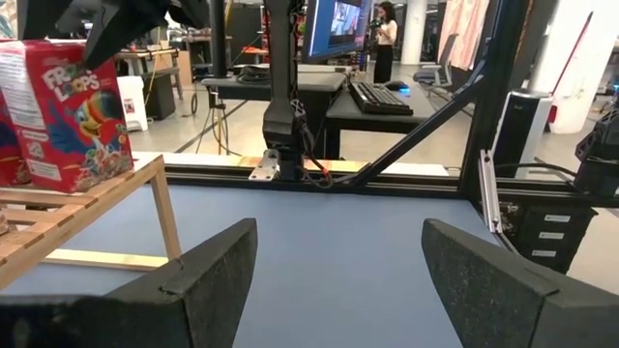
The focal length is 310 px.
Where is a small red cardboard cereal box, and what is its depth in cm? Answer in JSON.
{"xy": [61, 96], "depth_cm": 25.0}
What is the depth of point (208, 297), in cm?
6.9
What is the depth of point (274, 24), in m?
0.51
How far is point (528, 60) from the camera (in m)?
3.58
